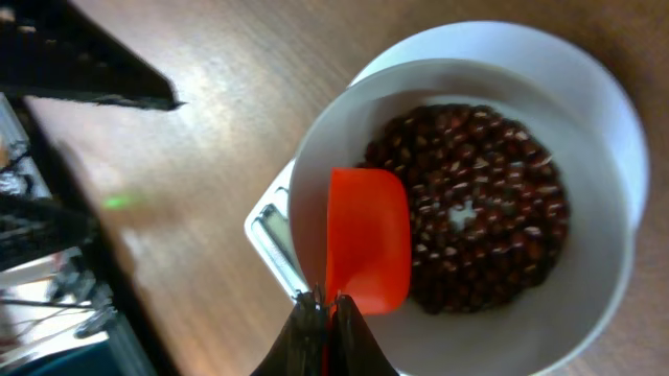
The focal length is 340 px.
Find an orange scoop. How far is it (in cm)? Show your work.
Position in the image: (368, 272)
Opposite edges: (366, 313), (371, 169)
Span in the image = sqrt((371 - 366)^2 + (313 - 169)^2) = 144 px
Real span: about 5.1 cm
Distance from the camera = focal length * real span / span in the image = 340 * 5.1 / 144 = 12.0 cm
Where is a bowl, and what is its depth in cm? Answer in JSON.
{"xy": [514, 339], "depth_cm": 12.4}
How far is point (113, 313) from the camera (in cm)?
38.7
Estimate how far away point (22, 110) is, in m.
0.46
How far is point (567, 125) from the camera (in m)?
0.11
